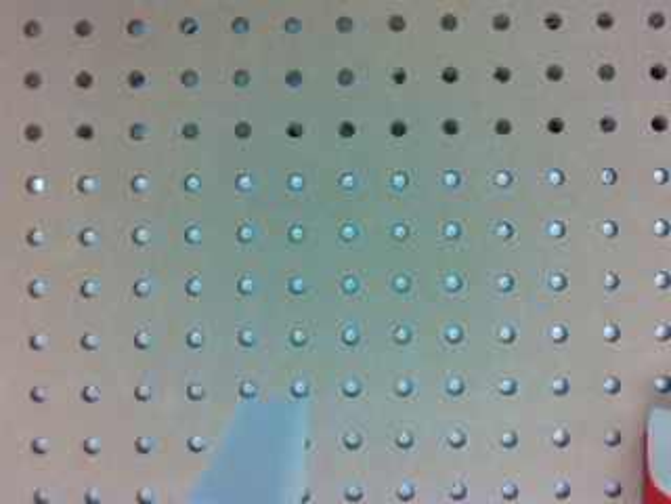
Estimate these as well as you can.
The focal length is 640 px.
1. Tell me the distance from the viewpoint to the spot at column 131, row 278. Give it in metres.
Somewhere near 0.310 m.
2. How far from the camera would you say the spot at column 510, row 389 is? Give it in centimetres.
Close to 31.2 cm.
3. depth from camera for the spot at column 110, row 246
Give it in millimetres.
About 310 mm from the camera.
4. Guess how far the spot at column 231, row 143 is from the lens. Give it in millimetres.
Estimated at 310 mm.
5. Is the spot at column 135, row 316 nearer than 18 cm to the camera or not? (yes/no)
no
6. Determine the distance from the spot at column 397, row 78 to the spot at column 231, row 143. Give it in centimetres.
Straight line: 8.6 cm.
